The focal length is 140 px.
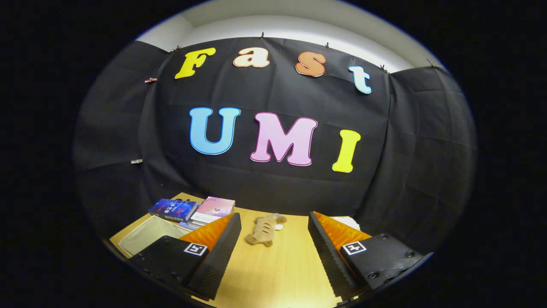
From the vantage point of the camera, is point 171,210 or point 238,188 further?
point 238,188

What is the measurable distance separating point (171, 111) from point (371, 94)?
4.804 feet

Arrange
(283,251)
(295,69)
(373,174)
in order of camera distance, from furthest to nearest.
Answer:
(373,174)
(295,69)
(283,251)

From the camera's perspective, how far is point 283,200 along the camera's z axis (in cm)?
86.0

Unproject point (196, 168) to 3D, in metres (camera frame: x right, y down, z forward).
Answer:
(-0.533, 0.070, 0.819)

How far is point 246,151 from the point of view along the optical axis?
80.2 cm

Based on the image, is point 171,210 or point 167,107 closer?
point 171,210

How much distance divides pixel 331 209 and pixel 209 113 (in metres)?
1.093

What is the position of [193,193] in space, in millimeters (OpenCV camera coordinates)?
(-637, 293, 889)

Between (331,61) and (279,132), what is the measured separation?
2.386 ft

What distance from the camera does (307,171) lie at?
0.836 m

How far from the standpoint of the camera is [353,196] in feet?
2.929

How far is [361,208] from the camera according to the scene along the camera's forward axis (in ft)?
3.096

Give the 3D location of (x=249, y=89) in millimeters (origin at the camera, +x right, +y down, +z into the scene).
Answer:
(-174, -487, 731)

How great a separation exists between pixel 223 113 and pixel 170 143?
0.481 meters

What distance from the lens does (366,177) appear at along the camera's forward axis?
87.1cm

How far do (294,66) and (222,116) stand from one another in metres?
0.591

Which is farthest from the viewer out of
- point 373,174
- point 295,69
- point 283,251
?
point 373,174

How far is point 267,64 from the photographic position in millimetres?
703

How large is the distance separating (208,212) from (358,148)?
97.4 cm

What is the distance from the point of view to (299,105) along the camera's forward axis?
2.504 ft

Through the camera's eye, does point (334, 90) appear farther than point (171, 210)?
Yes

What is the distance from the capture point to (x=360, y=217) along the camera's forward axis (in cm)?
93.6
